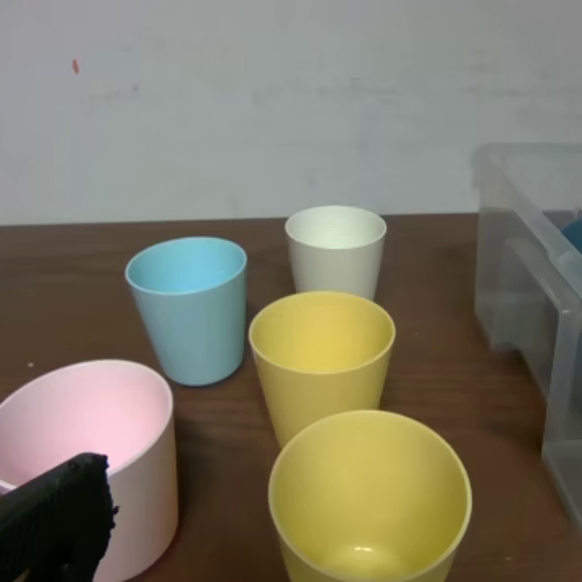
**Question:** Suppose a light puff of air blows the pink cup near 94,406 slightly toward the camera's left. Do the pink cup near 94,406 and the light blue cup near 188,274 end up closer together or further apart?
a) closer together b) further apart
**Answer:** b

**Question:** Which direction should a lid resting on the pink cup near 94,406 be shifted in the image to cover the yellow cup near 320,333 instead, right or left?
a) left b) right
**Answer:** b

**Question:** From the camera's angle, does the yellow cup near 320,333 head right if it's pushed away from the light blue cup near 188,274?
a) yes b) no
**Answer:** a

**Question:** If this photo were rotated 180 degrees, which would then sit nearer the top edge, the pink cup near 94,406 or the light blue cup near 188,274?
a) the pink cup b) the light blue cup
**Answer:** a

